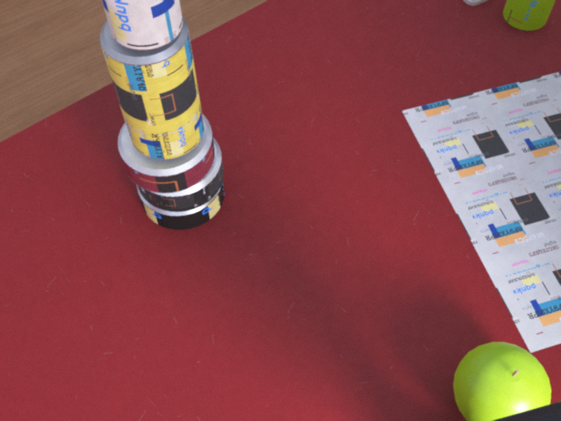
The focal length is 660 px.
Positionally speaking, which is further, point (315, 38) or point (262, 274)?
point (315, 38)

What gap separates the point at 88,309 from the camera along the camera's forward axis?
2.031ft

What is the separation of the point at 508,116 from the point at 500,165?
0.232 ft

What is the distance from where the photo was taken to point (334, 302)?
2.040 ft

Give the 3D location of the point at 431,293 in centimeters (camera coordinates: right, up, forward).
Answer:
(14.2, -7.8, 62.6)

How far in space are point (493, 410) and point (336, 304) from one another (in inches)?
6.69

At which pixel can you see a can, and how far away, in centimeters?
[157,95], 50.8 centimeters

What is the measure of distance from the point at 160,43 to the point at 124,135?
0.466 ft

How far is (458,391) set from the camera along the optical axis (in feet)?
1.75

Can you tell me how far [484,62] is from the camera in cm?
78.6

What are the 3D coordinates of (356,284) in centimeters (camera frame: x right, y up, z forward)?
(7.2, -7.0, 63.1)

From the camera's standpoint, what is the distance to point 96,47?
2.05 m

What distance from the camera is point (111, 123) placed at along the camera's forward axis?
2.428ft

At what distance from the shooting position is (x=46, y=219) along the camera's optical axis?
26.49 inches

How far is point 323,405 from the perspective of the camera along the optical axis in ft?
1.87

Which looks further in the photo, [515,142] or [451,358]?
[515,142]

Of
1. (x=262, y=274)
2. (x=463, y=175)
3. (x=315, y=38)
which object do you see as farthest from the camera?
(x=315, y=38)

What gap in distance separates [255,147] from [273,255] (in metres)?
0.13
